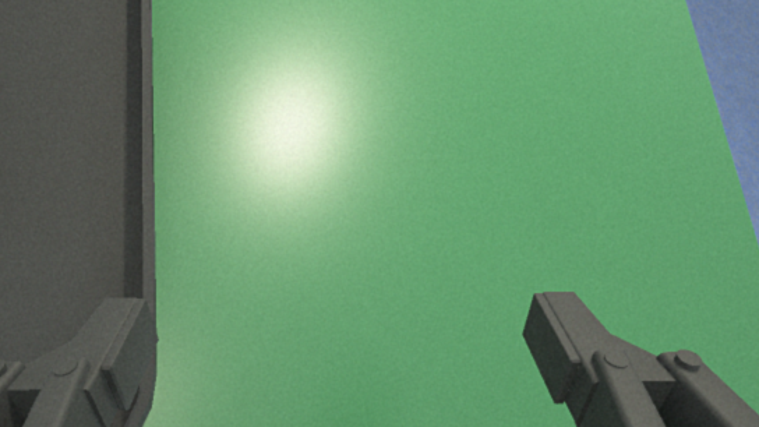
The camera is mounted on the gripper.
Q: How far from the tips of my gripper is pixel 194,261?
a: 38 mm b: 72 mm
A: b
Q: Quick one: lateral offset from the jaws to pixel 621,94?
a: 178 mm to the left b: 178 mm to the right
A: b
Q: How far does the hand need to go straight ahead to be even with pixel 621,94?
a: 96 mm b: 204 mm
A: b
